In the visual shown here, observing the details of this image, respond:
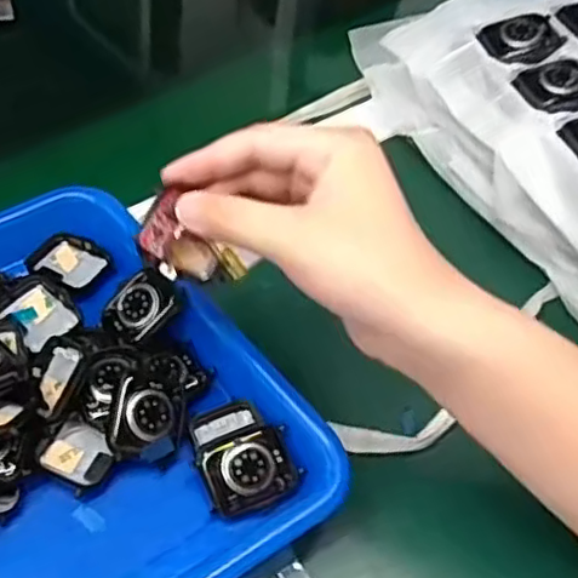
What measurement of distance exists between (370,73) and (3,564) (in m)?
0.42

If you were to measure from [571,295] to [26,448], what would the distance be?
32.0 centimetres

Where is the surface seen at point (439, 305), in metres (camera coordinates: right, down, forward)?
(0.054, 0.008, 0.296)

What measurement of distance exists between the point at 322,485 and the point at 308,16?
84.3 cm

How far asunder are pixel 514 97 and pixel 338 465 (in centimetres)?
26.1

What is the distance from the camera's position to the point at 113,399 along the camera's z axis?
1.111 ft

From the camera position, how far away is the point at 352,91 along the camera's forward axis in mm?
574

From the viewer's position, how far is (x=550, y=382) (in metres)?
0.30

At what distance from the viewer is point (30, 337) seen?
0.37 metres

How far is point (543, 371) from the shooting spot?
11.86 inches

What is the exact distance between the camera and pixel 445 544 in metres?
0.36

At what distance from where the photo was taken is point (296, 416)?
0.35m

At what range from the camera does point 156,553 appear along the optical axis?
31.9 centimetres

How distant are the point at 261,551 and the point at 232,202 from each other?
15.2 centimetres

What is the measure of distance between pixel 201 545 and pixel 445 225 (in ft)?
0.95

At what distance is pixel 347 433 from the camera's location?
1.285ft

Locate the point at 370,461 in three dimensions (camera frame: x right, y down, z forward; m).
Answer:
(0.039, 0.089, 0.386)

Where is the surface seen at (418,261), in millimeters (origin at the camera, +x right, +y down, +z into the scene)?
(47, -9, 301)
